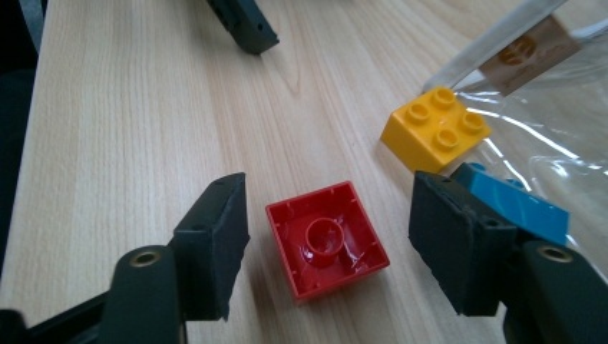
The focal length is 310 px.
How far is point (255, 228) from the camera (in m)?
0.124
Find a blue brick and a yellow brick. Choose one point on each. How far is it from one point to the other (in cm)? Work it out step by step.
Blue brick: pixel (524, 205), depth ~ 10.1 cm
Yellow brick: pixel (435, 129), depth ~ 13.0 cm
Offset across the image ~ 3.3 cm
Depth offset = 13.0 - 10.1 = 2.9 cm
Distance = sqrt(offset across the image**2 + depth offset**2) = sqrt(3.3**2 + 2.9**2) = 4.4 cm
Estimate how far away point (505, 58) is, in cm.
13.1
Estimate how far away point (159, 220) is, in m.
0.123
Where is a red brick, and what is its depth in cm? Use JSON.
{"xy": [327, 238], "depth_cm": 11.4}
